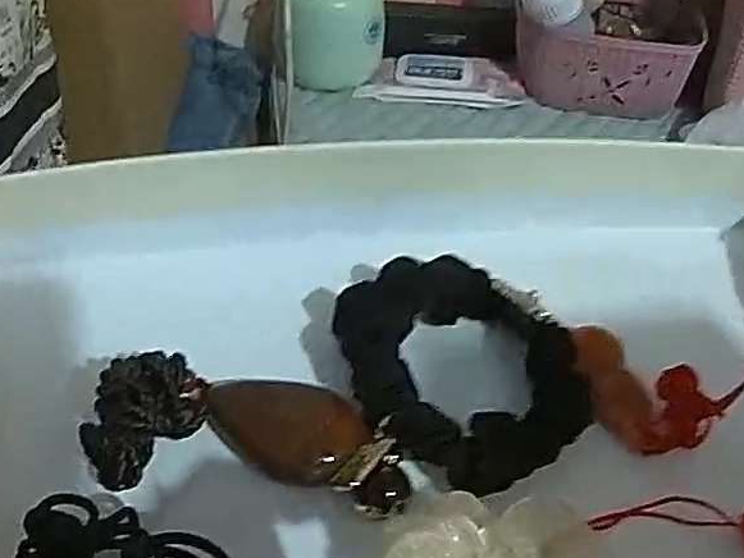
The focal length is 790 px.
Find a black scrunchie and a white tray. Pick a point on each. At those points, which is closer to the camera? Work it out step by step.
Black scrunchie: at (444, 289), depth ≈ 19.5 cm
White tray: at (630, 232), depth ≈ 22.5 cm
Compare the depths: 19.5 < 22.5
Answer: black scrunchie
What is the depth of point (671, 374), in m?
0.183
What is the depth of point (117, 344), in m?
0.198
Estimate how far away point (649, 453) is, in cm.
18.5
